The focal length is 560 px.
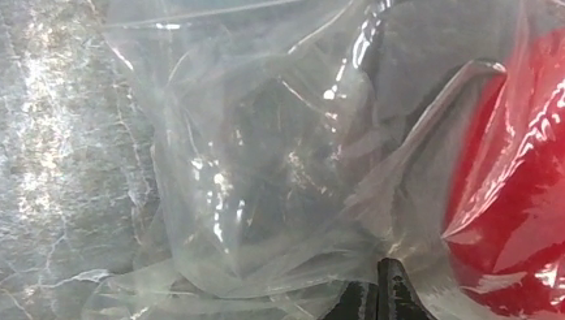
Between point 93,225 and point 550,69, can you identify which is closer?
point 550,69

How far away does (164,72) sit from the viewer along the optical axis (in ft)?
0.431

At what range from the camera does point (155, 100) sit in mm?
133

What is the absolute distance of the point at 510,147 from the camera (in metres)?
0.114

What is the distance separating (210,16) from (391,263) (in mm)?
70

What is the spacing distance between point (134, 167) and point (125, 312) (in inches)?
1.41

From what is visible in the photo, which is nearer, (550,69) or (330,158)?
(550,69)

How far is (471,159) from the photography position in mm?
118

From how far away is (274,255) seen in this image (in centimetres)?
13.9

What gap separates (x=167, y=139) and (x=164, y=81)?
0.013 m

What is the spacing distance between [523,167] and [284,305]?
0.069m

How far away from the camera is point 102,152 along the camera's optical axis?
134 millimetres

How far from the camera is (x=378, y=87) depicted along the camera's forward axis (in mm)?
135

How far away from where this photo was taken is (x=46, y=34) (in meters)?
0.128

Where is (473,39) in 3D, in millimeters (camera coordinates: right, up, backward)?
(47, 30, -135)

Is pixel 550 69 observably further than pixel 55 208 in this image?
No

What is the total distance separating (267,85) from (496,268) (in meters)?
0.066

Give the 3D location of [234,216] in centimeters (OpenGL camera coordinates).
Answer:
(-1.1, -1.4, -13.7)

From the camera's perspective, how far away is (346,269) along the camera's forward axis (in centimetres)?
14.0

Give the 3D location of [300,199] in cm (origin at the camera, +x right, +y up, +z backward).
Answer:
(0.5, -1.0, -13.7)
